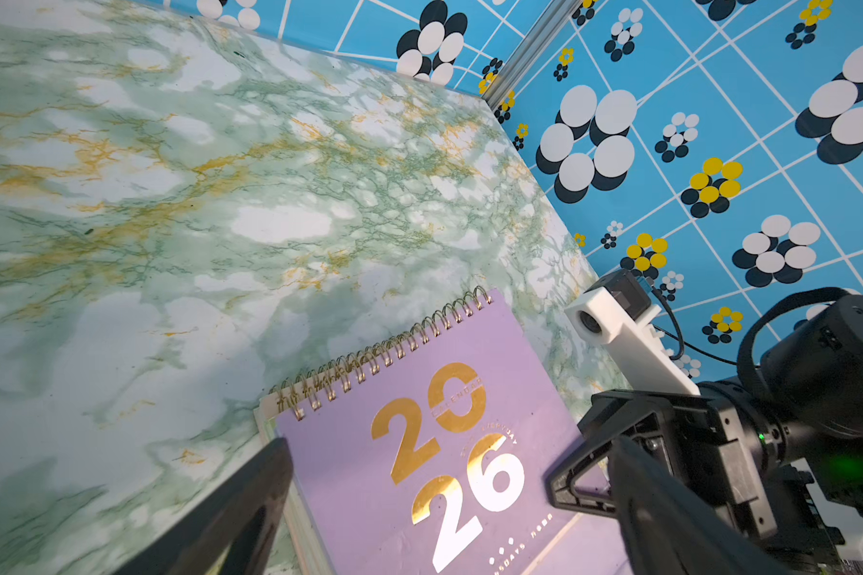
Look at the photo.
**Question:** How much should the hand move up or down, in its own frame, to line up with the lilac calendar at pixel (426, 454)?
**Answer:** down: 0.080 m

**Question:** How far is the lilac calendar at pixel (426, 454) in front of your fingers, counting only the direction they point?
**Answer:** 0.056 m

